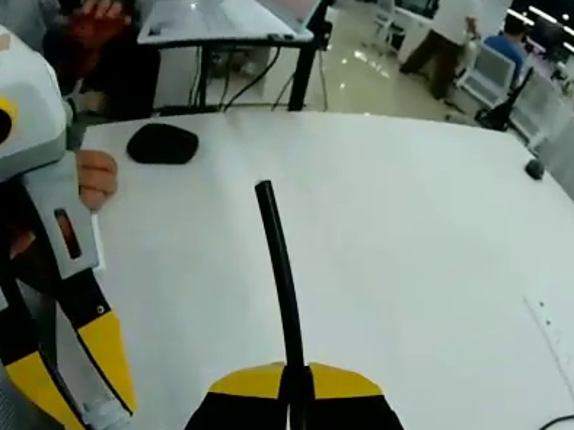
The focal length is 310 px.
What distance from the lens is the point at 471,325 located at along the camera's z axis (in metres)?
0.307

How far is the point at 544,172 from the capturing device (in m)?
0.653

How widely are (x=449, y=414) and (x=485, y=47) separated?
9.108 ft

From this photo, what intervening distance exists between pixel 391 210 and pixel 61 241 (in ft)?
1.275

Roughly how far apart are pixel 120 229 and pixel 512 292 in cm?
52.5

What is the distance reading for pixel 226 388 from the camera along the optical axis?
0.082 meters

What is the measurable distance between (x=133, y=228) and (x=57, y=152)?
202 millimetres

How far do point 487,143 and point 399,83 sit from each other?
2.769m

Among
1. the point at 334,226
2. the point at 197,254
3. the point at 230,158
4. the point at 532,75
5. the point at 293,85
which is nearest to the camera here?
the point at 197,254

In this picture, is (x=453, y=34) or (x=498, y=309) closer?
(x=498, y=309)

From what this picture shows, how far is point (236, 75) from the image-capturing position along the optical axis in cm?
209.9

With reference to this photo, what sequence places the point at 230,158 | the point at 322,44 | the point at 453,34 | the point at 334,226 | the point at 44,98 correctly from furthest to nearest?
the point at 453,34 > the point at 322,44 > the point at 230,158 > the point at 334,226 > the point at 44,98

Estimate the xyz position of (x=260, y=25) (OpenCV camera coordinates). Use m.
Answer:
(-0.041, -0.294, 0.413)

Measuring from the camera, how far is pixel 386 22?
3.441 m

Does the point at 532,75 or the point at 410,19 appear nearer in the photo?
the point at 532,75

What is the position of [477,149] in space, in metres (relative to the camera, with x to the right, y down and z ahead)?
(0.469, -0.162, 0.645)

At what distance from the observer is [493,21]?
3.313 meters

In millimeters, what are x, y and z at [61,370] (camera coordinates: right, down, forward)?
(-193, 134, 187)

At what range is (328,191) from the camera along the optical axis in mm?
411

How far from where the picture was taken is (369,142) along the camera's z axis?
0.526 m

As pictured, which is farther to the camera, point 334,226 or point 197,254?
point 334,226

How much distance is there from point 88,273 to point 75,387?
0.159 m

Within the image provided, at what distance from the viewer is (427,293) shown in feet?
1.077
